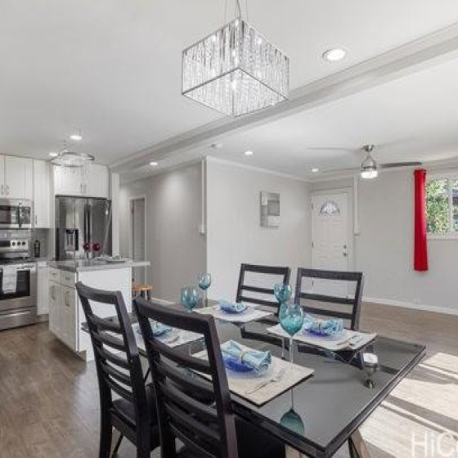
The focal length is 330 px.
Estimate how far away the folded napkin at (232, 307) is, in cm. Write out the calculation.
Edge pixels: (218, 306), (246, 308)
Real span ~ 18.4 cm
Span in pixels = sqrt((246 - 218)**2 + (308 - 306)**2) = 28 px
Distance = focal length * real span / span in pixels = 330 * 18.4 / 28 = 216.9 cm
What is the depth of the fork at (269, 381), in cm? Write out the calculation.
Edge pixels: (250, 392), (286, 369)
Real span ~ 15.9 cm
Span in pixels = sqrt((286 - 250)**2 + (392 - 369)**2) = 43 px
Distance = focal length * real span / span in pixels = 330 * 15.9 / 43 = 122.0 cm
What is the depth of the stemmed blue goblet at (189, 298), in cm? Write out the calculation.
Edge pixels: (189, 286), (189, 310)
Real span ~ 14.9 cm
Span in pixels = 310 - 286 = 24 px
Distance = focal length * real span / span in pixels = 330 * 14.9 / 24 = 204.9 cm
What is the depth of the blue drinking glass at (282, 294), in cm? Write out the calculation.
Edge pixels: (282, 283), (282, 304)
Real span ~ 13.0 cm
Span in pixels = 304 - 283 = 21 px
Distance = focal length * real span / span in pixels = 330 * 13.0 / 21 = 204.3 cm
